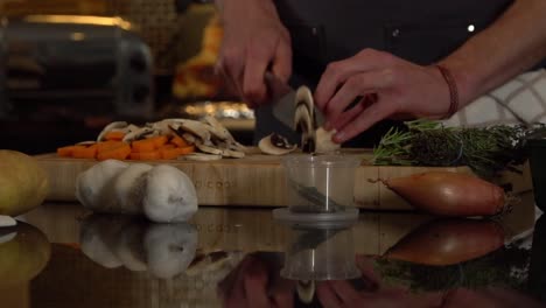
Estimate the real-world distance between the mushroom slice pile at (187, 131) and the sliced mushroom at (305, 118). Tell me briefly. The distance is about 0.4 ft.
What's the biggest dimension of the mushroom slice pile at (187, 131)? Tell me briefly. I'd say 0.5 ft.
